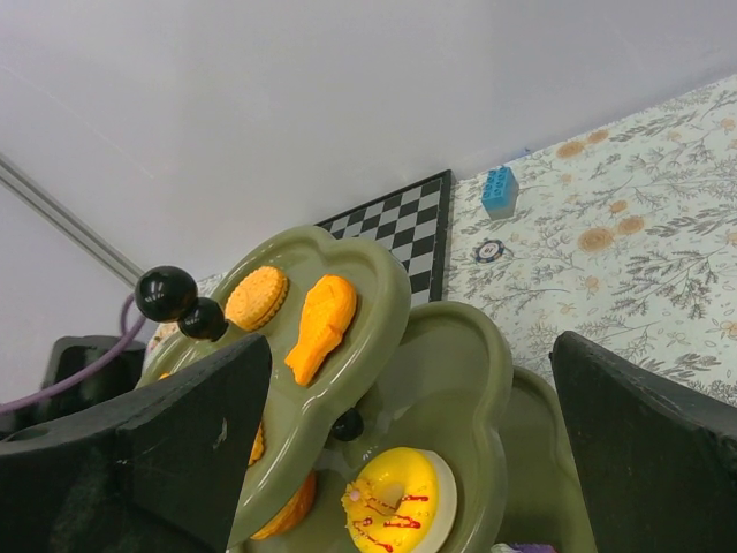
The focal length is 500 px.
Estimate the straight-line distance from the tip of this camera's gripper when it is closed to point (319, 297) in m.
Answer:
0.126

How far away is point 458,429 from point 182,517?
0.233m

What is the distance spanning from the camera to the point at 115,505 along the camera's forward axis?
0.248 ft

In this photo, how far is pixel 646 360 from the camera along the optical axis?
419 millimetres

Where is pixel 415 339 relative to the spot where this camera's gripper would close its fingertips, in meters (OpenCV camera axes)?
(0.022, 0.026, 0.219)

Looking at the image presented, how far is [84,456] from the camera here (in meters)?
0.069

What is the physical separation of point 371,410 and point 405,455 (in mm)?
65

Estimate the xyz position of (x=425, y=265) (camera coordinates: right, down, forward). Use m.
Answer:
(0.077, -0.014, 0.660)

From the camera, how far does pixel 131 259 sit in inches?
42.64

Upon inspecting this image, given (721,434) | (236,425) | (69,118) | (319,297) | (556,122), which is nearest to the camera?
(721,434)

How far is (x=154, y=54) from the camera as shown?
75.2cm

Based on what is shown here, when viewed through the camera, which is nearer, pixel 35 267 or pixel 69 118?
pixel 69 118

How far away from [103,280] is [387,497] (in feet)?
3.073

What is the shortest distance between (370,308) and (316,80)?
0.575 meters

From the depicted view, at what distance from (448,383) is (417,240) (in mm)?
400

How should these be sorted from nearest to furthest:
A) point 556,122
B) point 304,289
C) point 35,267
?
1. point 304,289
2. point 556,122
3. point 35,267

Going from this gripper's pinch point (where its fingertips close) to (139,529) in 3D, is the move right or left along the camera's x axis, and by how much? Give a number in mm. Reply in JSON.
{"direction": "left", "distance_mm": 49}

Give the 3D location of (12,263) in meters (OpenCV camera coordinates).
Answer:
(-0.613, -0.023, 0.913)

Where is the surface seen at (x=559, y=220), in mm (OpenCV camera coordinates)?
(240, -70, 606)

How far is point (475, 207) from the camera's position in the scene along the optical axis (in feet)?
2.376

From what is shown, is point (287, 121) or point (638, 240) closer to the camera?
point (638, 240)

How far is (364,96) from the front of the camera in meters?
0.743

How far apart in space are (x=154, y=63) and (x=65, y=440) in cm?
81.5

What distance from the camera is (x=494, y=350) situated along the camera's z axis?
30.7cm

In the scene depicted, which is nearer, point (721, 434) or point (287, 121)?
point (721, 434)

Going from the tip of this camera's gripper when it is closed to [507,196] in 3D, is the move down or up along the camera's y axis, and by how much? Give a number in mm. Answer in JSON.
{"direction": "up", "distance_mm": 128}

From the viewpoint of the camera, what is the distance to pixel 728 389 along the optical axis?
364 millimetres
